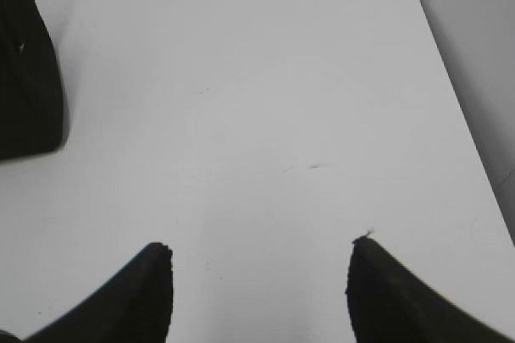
1. How much should the hand move in the plane at right angles to the fingers to point right at the black bag @ [29, 95]?
182 mm to the left; 2 mm up
2. How far is the black bag @ [29, 95] in front of your fingers, counting only the gripper's forward direction?
241 mm
